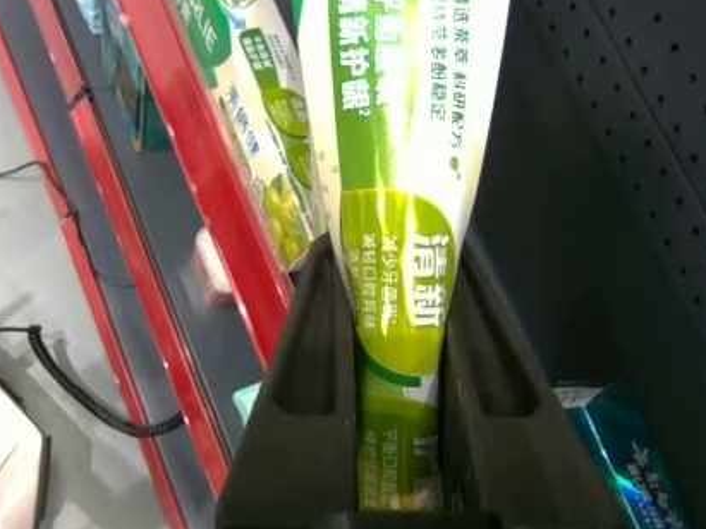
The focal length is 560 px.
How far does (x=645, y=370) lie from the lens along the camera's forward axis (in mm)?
419

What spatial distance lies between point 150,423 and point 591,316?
827 mm

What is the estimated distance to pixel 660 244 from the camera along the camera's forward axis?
0.45m

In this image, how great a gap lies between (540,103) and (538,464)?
1.440 ft

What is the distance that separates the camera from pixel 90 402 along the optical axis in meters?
0.99

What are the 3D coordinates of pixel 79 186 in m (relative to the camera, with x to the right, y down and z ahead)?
(-0.519, -0.147, 1.050)

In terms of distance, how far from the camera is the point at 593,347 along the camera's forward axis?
40.8cm

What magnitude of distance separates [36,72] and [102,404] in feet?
2.16

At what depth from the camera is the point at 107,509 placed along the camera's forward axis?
102.0 cm

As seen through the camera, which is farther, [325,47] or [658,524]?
[658,524]

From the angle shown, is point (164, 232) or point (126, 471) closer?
point (164, 232)

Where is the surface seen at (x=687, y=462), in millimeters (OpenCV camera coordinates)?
(241, 143, 409)

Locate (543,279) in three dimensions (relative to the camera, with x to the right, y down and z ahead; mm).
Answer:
(136, 11, 409)

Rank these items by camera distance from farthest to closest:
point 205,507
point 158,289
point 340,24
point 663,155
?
1. point 205,507
2. point 158,289
3. point 663,155
4. point 340,24

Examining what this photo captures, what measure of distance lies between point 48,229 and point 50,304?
157 mm

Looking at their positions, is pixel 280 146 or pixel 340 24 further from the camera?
pixel 280 146

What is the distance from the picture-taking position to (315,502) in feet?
0.22

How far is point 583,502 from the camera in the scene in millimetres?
67

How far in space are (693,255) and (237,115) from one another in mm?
354

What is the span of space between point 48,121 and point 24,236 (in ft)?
0.77

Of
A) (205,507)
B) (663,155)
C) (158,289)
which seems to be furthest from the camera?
(205,507)

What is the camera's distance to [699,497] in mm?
405

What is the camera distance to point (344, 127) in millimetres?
80
